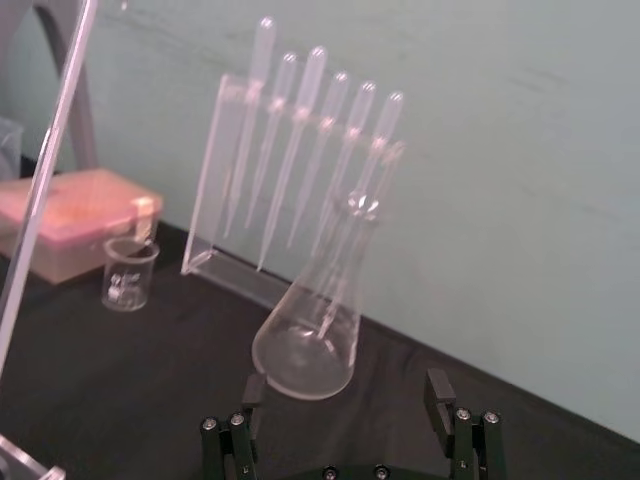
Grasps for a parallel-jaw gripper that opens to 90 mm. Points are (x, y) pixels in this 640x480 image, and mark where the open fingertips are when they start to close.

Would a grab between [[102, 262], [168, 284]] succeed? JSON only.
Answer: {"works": true}

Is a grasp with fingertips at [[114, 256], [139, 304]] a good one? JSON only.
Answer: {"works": true}

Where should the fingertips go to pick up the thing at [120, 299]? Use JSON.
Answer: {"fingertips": [[87, 275], [166, 281]]}

